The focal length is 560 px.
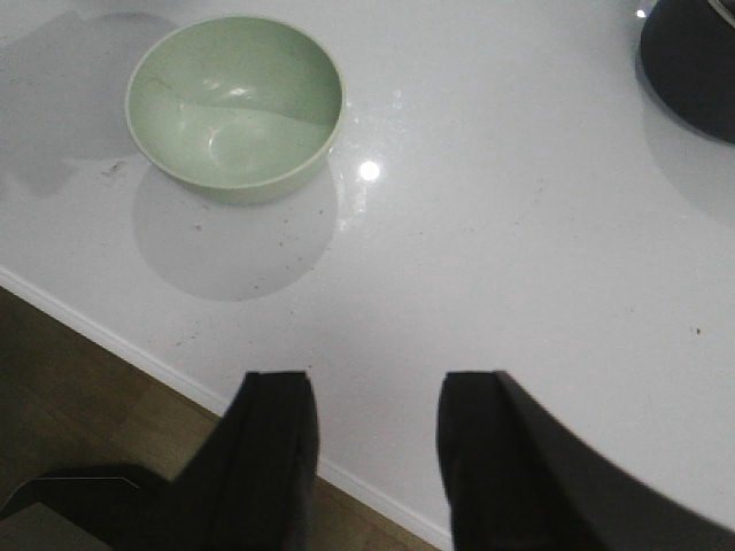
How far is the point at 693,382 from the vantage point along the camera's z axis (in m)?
0.354

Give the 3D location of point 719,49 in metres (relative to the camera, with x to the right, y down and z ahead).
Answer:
(0.234, -0.139, 0.374)

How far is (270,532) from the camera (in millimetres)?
72

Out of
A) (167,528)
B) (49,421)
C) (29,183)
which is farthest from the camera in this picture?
(49,421)

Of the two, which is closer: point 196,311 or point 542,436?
point 542,436

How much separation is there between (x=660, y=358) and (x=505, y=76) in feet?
0.773

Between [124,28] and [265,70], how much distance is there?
13.2cm

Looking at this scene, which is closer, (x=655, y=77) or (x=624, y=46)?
(x=655, y=77)

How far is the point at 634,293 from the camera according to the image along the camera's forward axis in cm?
37.6

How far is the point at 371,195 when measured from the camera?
39.3cm

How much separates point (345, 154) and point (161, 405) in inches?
32.96

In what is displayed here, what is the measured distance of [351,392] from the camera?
0.339m

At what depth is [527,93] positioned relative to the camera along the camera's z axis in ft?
1.439

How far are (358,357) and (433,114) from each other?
19.5 cm

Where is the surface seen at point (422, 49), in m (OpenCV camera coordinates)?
(0.046, -0.168, 0.450)

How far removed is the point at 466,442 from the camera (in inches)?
3.53

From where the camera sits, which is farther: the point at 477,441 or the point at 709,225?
the point at 709,225

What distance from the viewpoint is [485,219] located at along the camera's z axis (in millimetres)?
391

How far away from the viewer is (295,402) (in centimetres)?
10.0

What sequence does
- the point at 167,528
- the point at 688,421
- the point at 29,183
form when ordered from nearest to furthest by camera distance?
the point at 167,528 → the point at 688,421 → the point at 29,183

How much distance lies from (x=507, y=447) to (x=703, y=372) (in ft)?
1.087

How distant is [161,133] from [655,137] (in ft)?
1.165

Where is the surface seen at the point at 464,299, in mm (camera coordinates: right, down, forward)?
(65, 24, 367)
